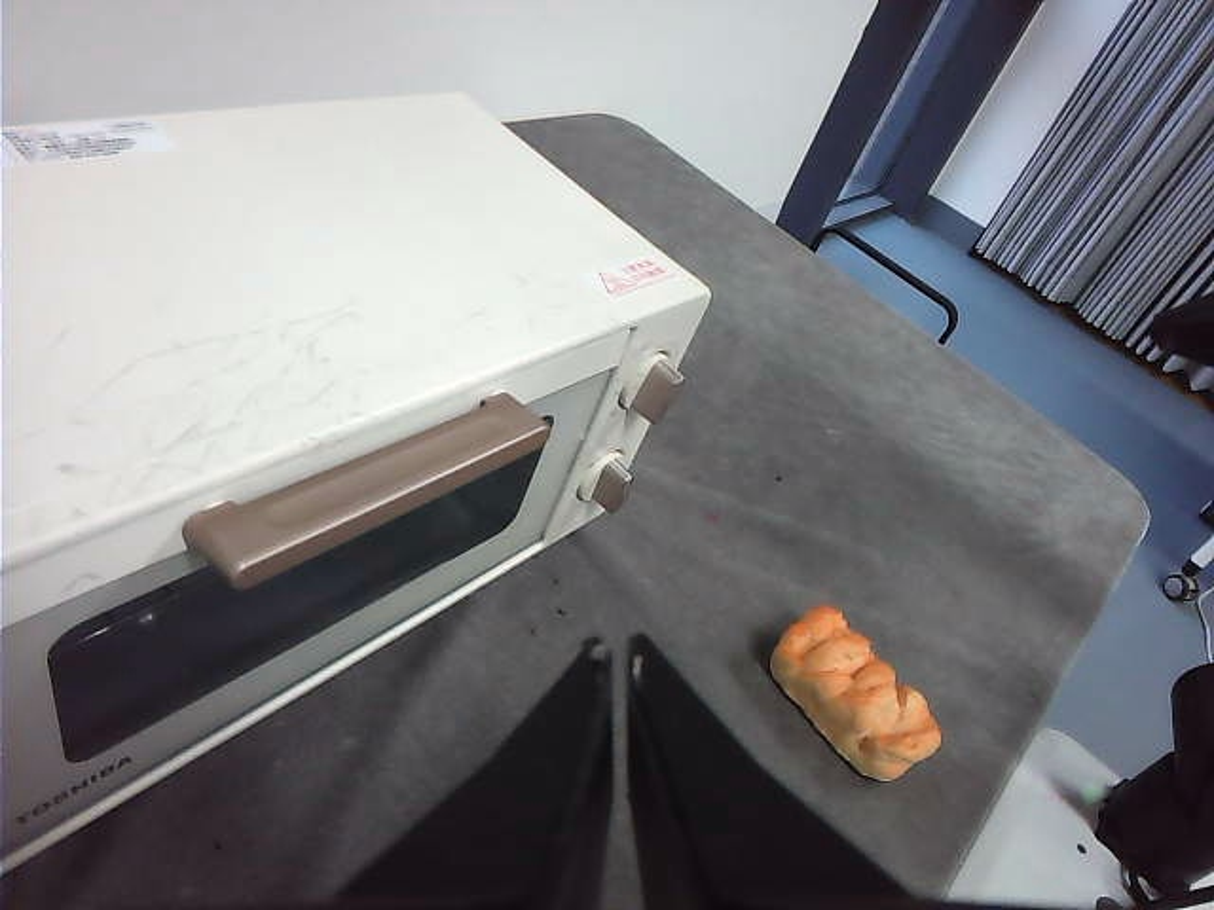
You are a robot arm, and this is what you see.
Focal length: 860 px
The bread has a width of 0.056 metres.
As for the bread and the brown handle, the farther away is the bread.
